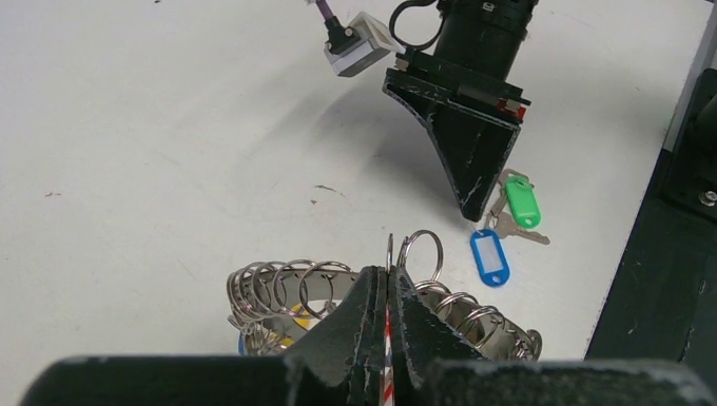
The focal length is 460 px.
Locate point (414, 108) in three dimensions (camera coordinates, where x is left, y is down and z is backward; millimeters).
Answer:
(-41, -67, -326)

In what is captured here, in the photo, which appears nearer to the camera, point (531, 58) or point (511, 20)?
point (511, 20)

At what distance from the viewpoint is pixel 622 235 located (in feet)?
1.187

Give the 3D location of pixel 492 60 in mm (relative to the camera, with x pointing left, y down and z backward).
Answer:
(-92, -97, -308)

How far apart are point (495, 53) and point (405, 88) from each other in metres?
0.065

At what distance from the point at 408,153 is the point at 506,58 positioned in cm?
12.4

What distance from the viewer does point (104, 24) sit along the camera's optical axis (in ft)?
1.626

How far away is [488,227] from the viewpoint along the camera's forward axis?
364 millimetres

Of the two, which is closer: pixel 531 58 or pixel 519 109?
pixel 519 109

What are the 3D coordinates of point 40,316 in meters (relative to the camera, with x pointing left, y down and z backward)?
(0.215, 0.077, -0.322)

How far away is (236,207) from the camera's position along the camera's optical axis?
1.222 ft

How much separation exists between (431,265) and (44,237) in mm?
290

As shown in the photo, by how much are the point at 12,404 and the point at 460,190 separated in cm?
32.2

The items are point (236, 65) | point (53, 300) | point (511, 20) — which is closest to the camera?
point (511, 20)

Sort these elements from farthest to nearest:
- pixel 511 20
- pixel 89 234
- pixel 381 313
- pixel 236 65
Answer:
pixel 236 65, pixel 89 234, pixel 511 20, pixel 381 313

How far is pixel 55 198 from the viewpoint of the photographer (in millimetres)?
376

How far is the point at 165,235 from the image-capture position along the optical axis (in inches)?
14.06

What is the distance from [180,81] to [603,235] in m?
0.406

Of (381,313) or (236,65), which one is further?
(236,65)

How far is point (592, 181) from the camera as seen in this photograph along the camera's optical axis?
39.3 centimetres

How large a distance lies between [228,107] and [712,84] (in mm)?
493

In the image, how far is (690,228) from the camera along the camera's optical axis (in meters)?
0.369

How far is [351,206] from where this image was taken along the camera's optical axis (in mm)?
373
